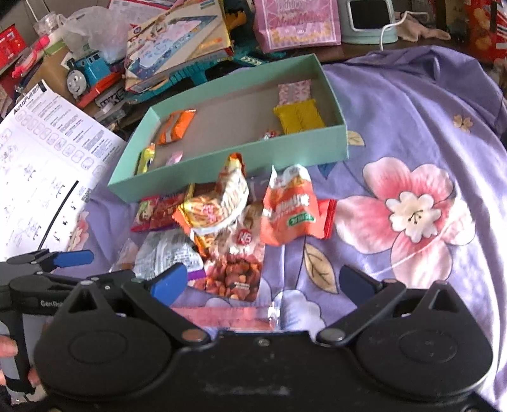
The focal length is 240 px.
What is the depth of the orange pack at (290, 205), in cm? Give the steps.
Physical span ≈ 7.9 cm
Edge pixels: (263, 202), (334, 210)
Span in pixels = √((334 - 263)² + (210 - 202)²) = 71 px
Depth = focal length · physical span / span in pixels = 240 · 7.9 / 71 = 26.7 cm
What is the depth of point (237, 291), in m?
0.24
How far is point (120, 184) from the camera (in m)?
0.34
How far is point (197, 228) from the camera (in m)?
0.23
